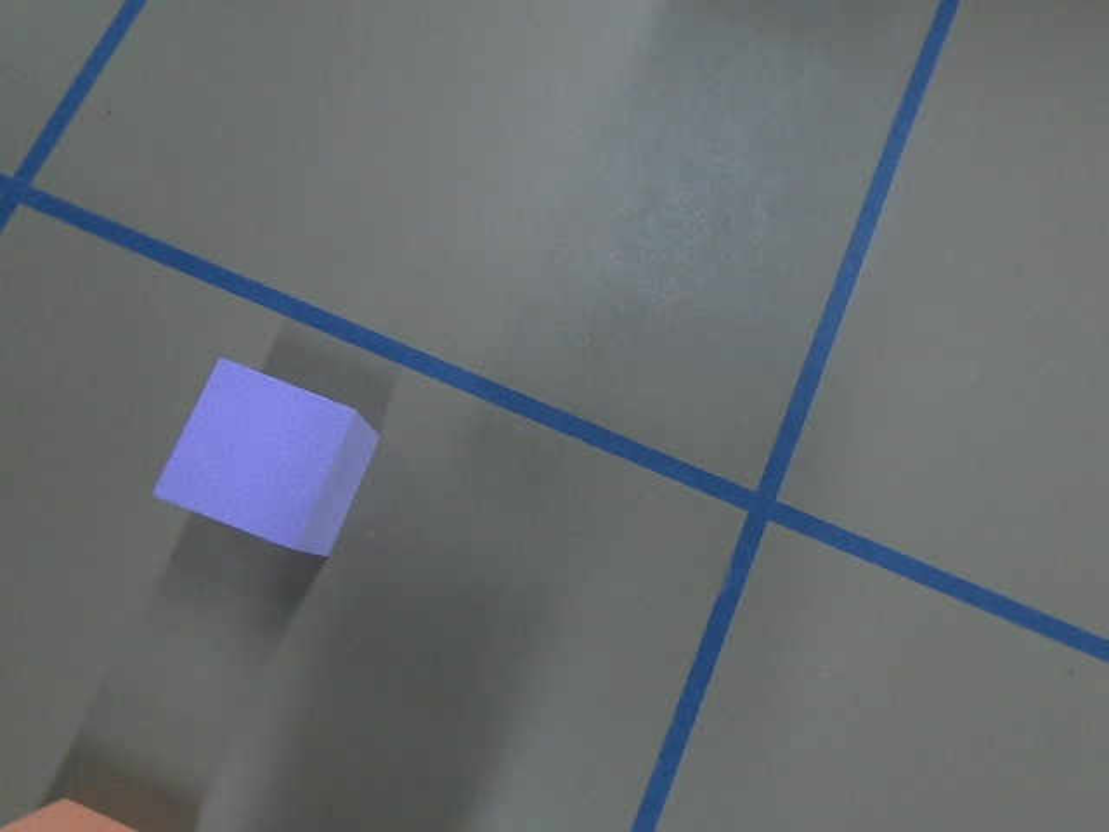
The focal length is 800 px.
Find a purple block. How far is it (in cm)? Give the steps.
Pixel: (271, 458)
Endpoints: (241, 530), (296, 387)
Size in pixels = √((296 − 241)² + (530 − 387)²) = 153 px
True size ≈ 6.0 cm
Distance = focal length × true size / size in pixels = 800 × 6.0 / 153 = 31.4 cm
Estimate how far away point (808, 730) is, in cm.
36.7
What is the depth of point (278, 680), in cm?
35.9
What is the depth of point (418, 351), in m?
0.394
